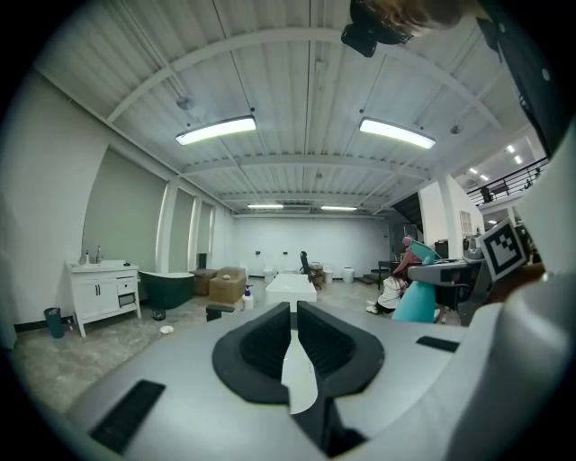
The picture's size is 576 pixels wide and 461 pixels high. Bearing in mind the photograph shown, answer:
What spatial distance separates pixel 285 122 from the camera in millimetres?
1572

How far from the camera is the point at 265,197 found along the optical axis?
13.074 feet

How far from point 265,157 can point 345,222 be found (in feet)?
12.239

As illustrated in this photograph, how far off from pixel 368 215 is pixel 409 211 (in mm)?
1472

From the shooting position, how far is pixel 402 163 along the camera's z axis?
6.845 ft

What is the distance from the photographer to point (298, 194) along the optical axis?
3905mm

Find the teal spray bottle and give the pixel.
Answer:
[418,303]

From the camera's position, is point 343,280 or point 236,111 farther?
point 343,280

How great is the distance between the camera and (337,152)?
7.022ft

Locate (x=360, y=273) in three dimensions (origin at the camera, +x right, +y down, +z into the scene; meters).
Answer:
(2.671, 1.585, 4.665)

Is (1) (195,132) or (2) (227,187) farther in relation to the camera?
(2) (227,187)

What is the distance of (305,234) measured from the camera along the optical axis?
490.9 cm

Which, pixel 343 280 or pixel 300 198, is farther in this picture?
pixel 343 280

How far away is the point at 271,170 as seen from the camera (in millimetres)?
2818

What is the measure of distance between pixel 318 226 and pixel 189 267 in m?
4.264

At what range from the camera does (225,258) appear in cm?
457.7

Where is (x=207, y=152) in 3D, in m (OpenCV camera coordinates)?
(-1.541, -1.482, 2.119)

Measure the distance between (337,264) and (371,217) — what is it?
2173 mm
